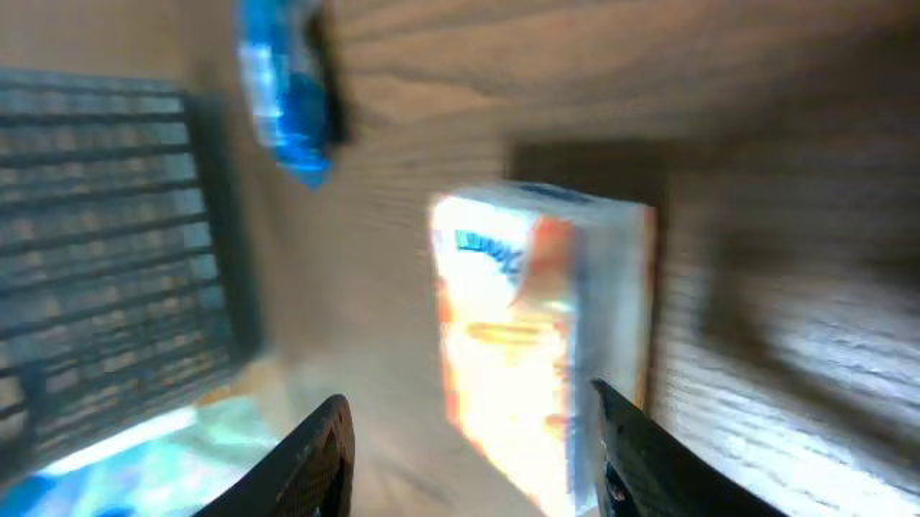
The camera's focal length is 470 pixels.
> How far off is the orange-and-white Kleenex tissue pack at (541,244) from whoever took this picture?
Approximately 0.097 metres
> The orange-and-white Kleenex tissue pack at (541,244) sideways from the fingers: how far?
Right 0.018 metres
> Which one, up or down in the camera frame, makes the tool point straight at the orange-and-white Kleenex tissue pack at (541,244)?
Up
